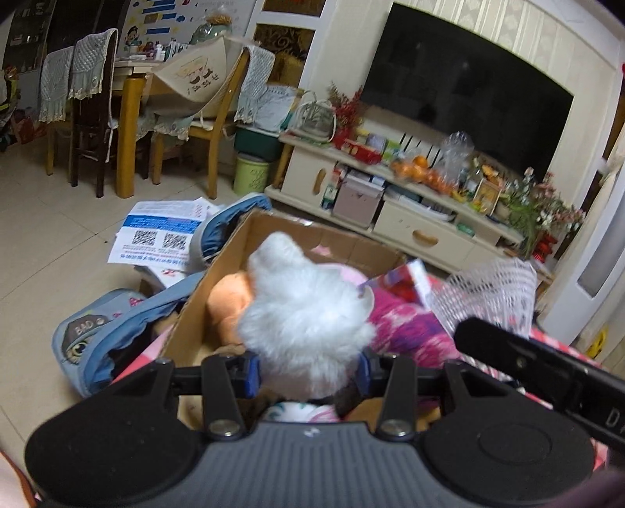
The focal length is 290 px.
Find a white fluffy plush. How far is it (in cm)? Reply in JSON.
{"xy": [307, 327], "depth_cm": 11.8}
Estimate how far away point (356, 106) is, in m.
1.339
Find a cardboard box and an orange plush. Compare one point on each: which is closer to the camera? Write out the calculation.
Cardboard box: at (196, 321), depth ≈ 21.6 cm
Orange plush: at (231, 295), depth ≈ 23.8 cm
Compare the depths: 21.6 < 23.8
Answer: cardboard box
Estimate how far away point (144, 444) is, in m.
0.047
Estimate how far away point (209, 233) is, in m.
0.478
